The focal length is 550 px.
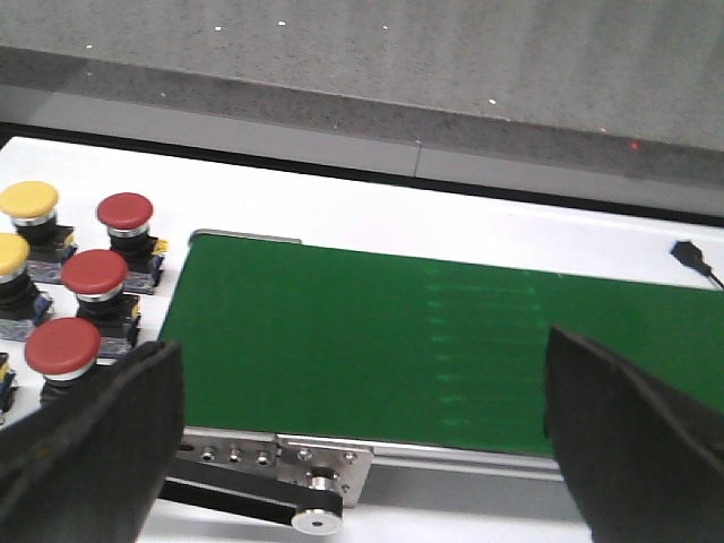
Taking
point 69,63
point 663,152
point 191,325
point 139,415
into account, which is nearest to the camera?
point 139,415

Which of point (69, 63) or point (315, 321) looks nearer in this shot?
point (315, 321)

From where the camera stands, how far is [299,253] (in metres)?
0.40

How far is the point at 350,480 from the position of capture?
1.037 feet

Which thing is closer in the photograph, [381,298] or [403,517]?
[403,517]

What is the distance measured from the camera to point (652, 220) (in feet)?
2.02

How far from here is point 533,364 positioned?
13.93 inches

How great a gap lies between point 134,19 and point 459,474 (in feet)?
1.77

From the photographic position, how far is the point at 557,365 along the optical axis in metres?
0.11

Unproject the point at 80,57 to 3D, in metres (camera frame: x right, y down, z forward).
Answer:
(-0.258, -0.173, 0.512)

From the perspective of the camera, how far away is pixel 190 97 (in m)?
0.54

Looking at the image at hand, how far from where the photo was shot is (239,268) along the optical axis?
14.95 inches

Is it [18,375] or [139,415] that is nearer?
[139,415]

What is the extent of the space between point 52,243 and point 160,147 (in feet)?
0.64

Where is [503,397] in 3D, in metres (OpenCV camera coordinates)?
(0.084, 0.090, 0.331)

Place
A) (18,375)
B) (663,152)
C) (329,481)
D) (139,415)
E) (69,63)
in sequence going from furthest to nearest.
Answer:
1. (663,152)
2. (69,63)
3. (18,375)
4. (329,481)
5. (139,415)

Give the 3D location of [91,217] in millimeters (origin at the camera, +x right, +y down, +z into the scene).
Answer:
(-241, -25, 496)

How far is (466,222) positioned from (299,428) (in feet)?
1.08

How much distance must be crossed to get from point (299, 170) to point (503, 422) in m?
0.36

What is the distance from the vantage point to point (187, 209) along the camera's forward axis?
0.52 metres

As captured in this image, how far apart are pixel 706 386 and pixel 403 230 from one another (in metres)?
0.28

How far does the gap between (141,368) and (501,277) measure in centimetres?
34.5

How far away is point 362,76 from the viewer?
563mm
